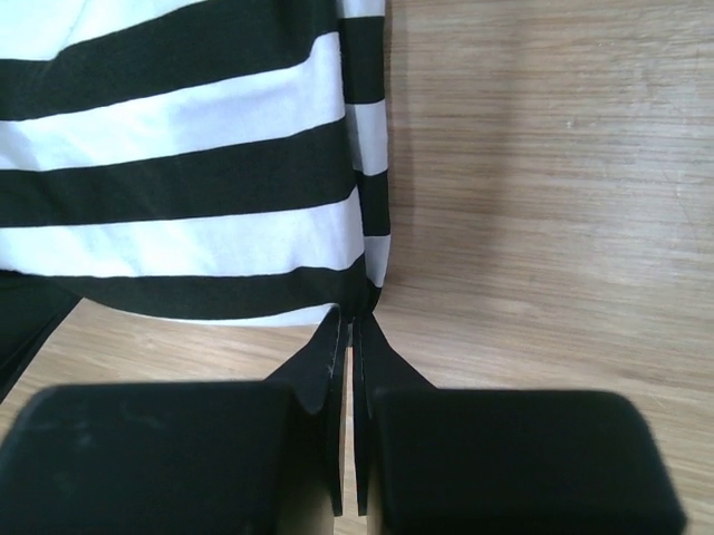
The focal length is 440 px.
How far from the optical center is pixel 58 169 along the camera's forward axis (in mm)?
153

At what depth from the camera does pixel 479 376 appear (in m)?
0.15

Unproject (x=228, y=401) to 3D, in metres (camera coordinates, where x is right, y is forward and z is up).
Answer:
(-0.010, 0.034, -0.010)

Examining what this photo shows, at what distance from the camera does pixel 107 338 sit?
22.4cm

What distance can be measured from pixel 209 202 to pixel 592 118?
0.11m

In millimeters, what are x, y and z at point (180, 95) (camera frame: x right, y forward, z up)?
(-53, 128, 51)

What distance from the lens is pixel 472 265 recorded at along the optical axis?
136 mm

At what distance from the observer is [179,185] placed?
5.50 inches

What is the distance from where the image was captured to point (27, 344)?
0.17 meters

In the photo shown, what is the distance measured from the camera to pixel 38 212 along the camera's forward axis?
0.16 metres

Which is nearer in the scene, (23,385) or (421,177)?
(421,177)

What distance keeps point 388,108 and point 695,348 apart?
4.39 inches

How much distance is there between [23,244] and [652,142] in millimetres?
206

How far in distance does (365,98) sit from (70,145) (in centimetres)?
10.6

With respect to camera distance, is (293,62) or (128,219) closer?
(293,62)

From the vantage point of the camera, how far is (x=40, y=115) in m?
0.15

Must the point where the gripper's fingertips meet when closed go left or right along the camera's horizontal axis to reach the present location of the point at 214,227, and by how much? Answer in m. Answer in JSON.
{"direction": "left", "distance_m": 0.043}

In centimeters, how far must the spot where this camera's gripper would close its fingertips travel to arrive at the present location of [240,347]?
6.7

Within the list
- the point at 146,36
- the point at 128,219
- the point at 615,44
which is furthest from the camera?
the point at 128,219

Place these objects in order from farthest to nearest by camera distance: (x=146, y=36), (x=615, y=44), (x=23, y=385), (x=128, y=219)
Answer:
(x=23, y=385)
(x=128, y=219)
(x=146, y=36)
(x=615, y=44)

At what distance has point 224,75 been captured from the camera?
121mm

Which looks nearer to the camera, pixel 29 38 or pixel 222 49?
pixel 222 49

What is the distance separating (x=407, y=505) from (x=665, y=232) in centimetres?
11.6

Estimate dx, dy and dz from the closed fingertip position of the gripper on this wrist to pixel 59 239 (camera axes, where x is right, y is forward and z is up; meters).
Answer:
(-0.108, 0.011, 0.028)

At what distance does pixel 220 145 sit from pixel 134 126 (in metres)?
0.03

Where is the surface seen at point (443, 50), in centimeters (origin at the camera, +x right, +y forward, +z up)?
(2.2, 11.1, 5.5)

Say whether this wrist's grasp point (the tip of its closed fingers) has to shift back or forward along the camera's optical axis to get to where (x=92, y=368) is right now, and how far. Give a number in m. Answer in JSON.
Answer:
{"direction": "forward", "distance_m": 0.094}
